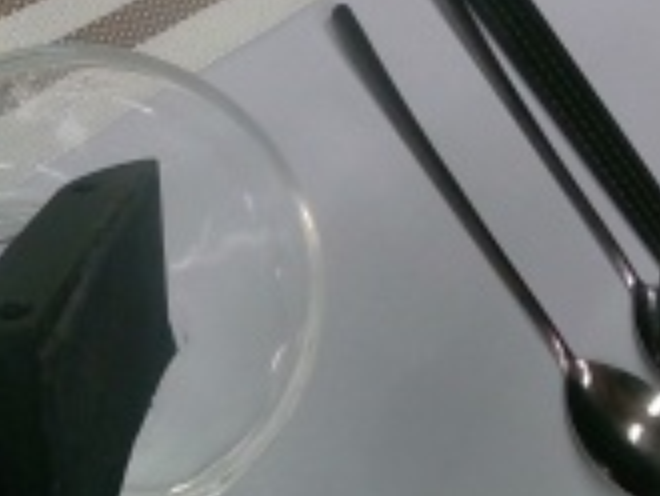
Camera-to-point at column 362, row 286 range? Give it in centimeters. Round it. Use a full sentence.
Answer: The z-distance from the camera to the point at column 362, row 286 is 25 cm.
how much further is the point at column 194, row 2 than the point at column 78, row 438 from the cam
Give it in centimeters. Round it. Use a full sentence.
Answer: The difference in camera distance, the point at column 194, row 2 minus the point at column 78, row 438, is 17 cm.
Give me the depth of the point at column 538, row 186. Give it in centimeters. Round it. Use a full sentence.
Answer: From the lens, the point at column 538, row 186 is about 29 cm away.
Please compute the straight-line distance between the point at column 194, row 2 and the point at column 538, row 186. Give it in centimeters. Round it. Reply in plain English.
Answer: Straight-line distance, the point at column 194, row 2 to the point at column 538, row 186: 13 cm.
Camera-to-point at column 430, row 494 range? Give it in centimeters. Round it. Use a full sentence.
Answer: Along the camera's viewing axis, the point at column 430, row 494 is 25 cm out.
